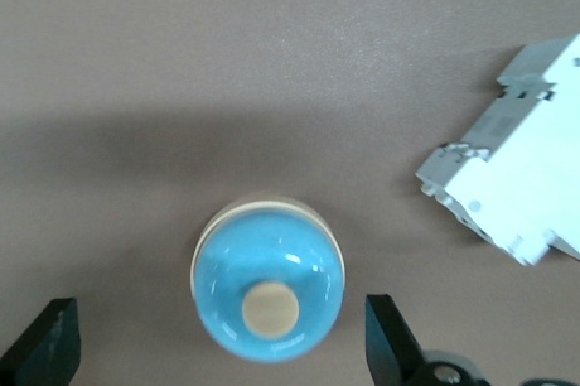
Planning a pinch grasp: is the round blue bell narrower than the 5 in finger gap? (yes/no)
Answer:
yes
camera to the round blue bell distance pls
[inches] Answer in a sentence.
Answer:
The camera is 6.7 in from the round blue bell.
